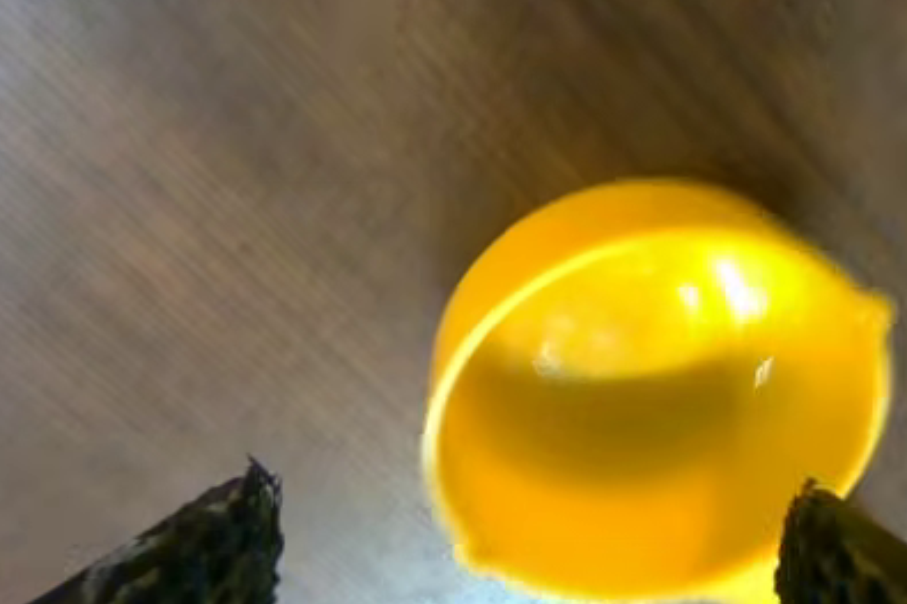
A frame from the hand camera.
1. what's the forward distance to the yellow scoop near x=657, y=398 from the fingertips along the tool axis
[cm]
3.6 cm.
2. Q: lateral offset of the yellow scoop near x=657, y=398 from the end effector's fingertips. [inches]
Right 0.8 in.
